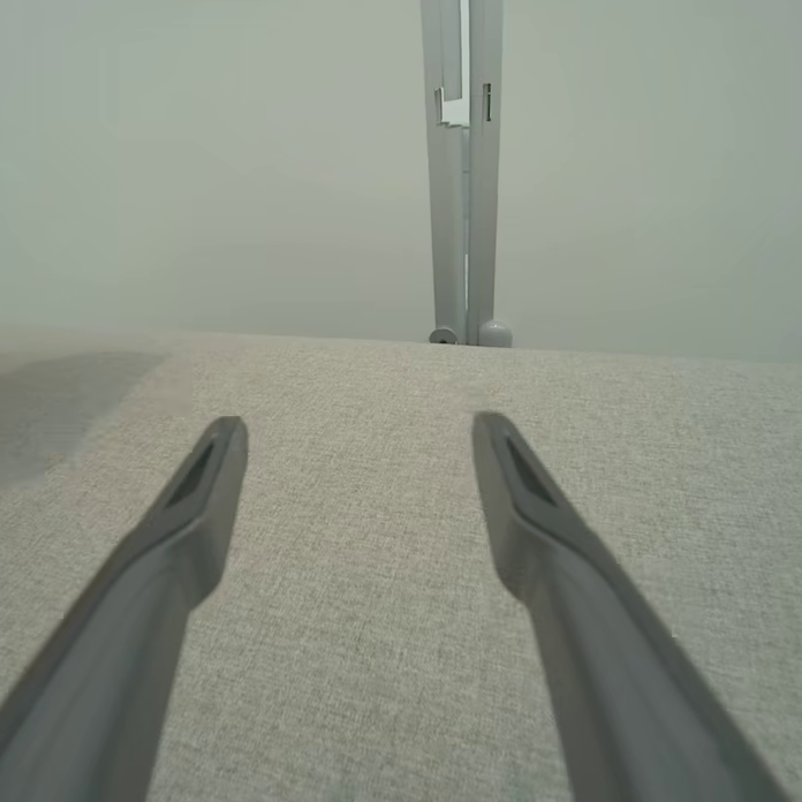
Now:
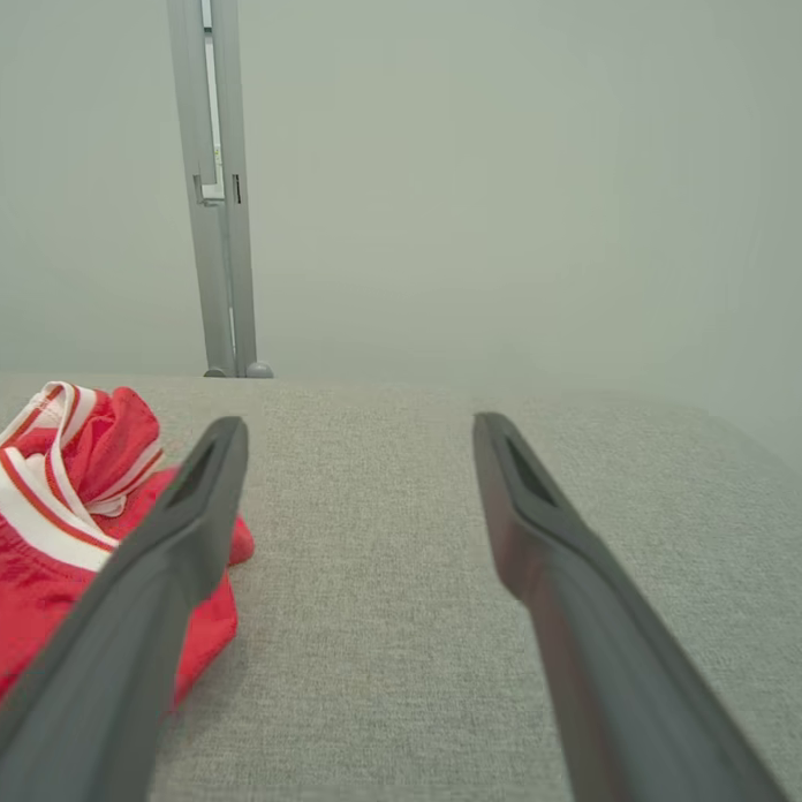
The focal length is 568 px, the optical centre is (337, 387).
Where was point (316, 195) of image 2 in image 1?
[593, 104]
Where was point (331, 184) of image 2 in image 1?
[616, 88]
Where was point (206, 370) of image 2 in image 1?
[433, 329]
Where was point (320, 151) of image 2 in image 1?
[605, 42]
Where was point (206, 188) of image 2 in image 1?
[449, 105]
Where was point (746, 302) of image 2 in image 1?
out of view
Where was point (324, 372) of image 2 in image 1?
[578, 335]
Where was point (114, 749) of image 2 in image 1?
on the gripper
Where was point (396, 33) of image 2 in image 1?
out of view
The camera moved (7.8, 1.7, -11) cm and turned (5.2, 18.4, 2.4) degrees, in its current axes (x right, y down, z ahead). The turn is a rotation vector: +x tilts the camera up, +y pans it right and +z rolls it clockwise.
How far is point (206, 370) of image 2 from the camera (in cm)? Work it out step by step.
Match in image 1: (433, 329)
Lens distortion: small
With the camera's turn undone = (433, 329) rotated by (-5.2, -18.4, -2.4) degrees = (247, 381)
Shift in x = 247 - 206 = 41 px
Pixels from centre = 247 - 337 = -90 px
Depth = (focal length * move right - pixels from centre * move ahead) / shift = (568 * 7.8 - (-90) * (-11)) / 41 = (4430.4 - 990) / 41 = 3440.4 / 41 = 83.9 cm
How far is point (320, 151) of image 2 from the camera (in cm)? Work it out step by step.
Match in image 1: (605, 42)
Lens distortion: too large to triangulate
Depth ≈ 70.3 cm
